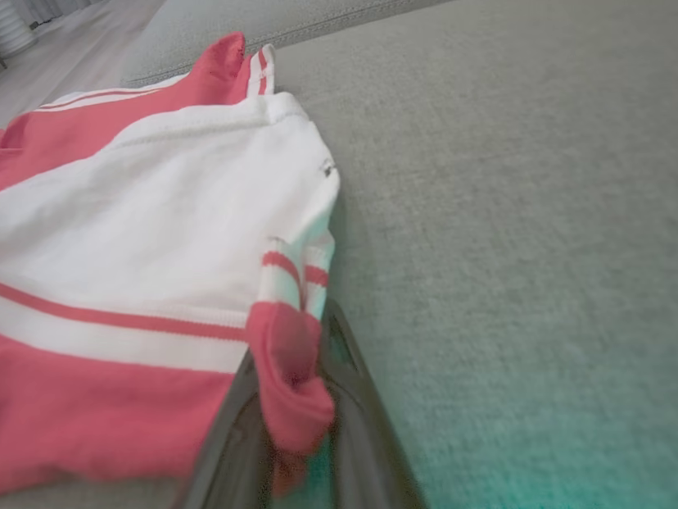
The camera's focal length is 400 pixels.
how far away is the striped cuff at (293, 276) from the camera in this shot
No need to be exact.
10 centimeters.
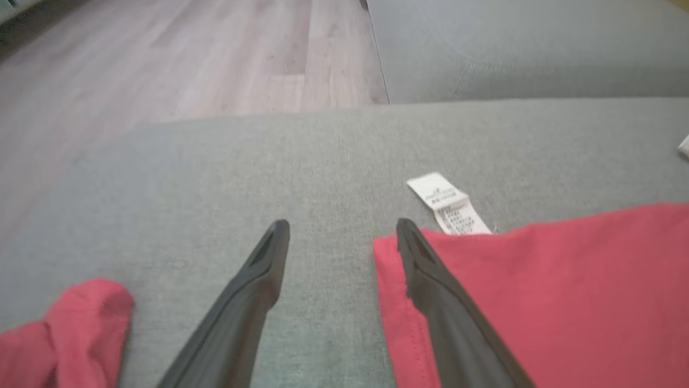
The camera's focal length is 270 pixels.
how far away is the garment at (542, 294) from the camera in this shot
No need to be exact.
15 centimeters.
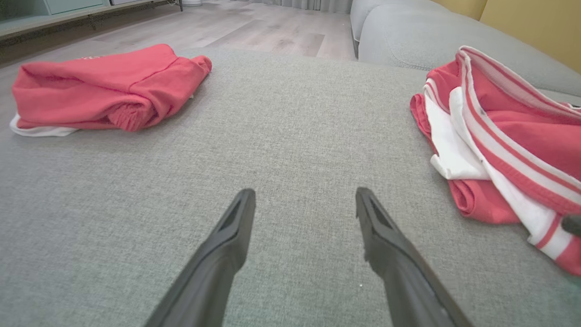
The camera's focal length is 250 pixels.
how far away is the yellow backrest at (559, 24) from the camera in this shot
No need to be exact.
78 centimeters.
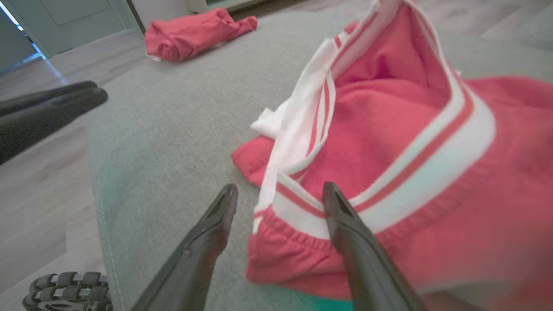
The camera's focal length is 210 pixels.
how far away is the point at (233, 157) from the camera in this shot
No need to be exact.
15 centimeters.
